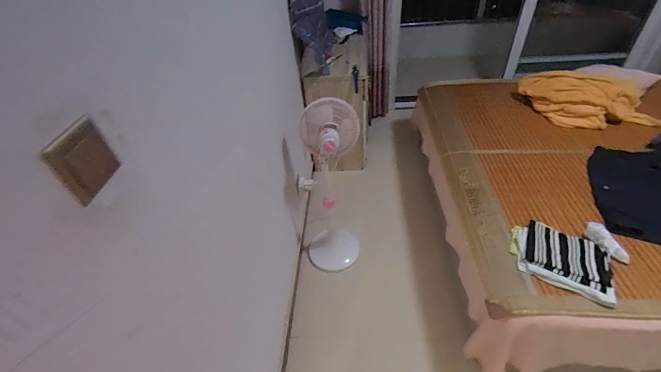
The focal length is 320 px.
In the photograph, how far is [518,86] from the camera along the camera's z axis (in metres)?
2.018

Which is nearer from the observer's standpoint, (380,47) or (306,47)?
(306,47)

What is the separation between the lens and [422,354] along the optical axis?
1.425m

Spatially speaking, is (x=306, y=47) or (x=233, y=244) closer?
(x=233, y=244)

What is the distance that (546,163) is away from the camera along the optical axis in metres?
1.639

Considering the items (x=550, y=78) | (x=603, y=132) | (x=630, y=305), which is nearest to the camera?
(x=630, y=305)

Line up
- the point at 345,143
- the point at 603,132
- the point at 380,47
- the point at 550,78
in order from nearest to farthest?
the point at 345,143 < the point at 603,132 < the point at 550,78 < the point at 380,47

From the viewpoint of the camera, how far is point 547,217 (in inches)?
52.31

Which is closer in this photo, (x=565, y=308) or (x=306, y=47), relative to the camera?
(x=565, y=308)

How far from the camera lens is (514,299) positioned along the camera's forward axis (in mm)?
1101

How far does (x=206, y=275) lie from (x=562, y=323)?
1231 mm

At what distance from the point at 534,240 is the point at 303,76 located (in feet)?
5.109

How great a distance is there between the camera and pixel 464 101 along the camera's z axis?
6.854 ft

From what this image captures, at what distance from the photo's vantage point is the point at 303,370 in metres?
1.407

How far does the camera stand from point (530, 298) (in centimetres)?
109.4

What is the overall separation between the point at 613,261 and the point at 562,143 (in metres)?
0.868

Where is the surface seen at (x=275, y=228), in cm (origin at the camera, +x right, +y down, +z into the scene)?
(-25.0, 19.1, 146.5)

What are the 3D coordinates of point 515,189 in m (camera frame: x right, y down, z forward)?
(0.852, 0.015, 1.492)

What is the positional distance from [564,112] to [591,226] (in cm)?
82.9

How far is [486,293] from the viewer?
3.723 ft

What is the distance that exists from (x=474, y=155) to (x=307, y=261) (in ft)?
3.689

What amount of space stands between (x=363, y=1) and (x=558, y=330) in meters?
2.255

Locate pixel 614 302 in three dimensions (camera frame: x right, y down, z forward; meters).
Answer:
(0.901, 0.369, 1.028)
